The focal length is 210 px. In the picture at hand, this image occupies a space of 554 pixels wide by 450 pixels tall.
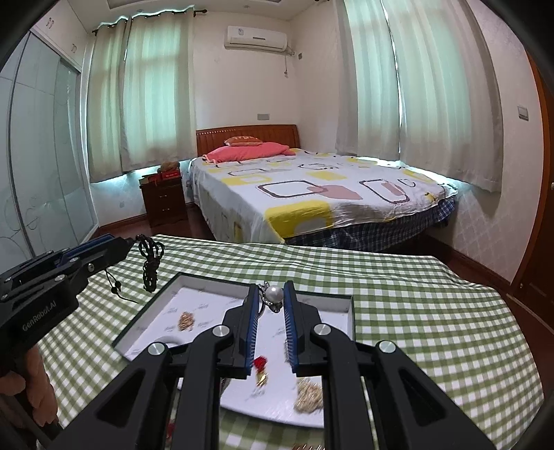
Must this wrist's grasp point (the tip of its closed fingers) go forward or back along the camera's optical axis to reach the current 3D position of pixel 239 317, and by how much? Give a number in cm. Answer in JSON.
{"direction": "back", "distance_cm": 3.9}

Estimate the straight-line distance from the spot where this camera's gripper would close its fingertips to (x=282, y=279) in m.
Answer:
0.284

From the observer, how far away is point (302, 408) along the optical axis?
0.584 ft

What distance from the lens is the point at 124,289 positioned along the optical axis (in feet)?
1.288

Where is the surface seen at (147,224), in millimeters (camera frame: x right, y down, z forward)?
(-1397, -150, 2133)

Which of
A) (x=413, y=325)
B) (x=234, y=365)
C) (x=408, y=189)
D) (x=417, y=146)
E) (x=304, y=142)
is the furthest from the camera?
(x=304, y=142)

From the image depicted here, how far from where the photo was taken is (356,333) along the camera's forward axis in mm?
285

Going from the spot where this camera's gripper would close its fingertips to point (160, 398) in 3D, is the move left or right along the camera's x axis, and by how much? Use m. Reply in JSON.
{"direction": "left", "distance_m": 0.037}

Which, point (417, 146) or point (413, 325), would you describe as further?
point (417, 146)

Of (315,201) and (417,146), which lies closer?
(315,201)

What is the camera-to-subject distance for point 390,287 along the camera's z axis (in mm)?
356

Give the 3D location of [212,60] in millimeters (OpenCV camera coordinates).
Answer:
(-725, -2225, 1893)

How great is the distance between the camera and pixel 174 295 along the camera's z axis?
0.380 meters

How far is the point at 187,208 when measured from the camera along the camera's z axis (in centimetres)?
238.4

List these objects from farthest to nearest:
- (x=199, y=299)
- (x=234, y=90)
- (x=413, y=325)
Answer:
(x=234, y=90)
(x=199, y=299)
(x=413, y=325)

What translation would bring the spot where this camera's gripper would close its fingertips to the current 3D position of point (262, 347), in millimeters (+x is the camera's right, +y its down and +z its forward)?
(-11, 121, 148)

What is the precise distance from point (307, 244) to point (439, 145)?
4.288ft

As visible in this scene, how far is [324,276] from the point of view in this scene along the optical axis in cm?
40.6

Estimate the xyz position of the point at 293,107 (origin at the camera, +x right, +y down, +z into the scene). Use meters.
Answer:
(0.333, -1.849, 2.588)

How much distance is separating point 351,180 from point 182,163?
6.468 feet

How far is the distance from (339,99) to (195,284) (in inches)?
86.68

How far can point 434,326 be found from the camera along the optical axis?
25.8 centimetres

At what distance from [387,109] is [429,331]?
1.758 meters

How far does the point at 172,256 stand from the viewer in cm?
51.2

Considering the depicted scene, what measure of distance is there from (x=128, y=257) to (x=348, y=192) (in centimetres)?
80.1

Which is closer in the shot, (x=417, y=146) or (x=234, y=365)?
(x=234, y=365)

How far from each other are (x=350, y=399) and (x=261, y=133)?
2838 mm
